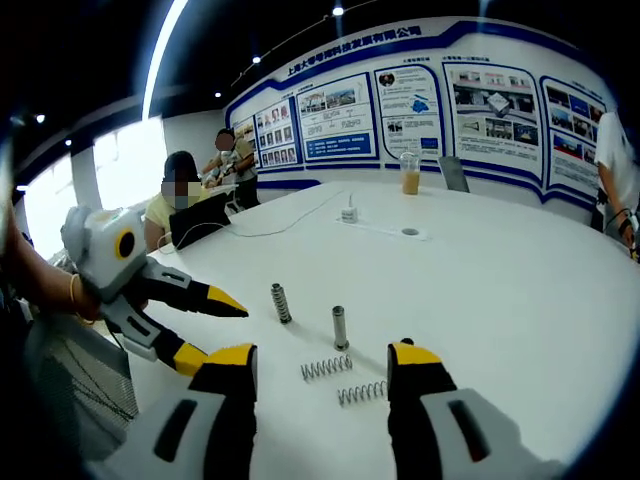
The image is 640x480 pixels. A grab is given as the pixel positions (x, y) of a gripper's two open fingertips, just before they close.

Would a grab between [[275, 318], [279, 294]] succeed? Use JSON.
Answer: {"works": true}

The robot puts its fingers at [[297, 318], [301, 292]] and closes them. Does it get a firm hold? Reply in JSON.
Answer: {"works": false, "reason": "misses"}

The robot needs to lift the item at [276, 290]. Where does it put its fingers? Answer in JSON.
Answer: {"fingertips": [[276, 318], [286, 293]]}

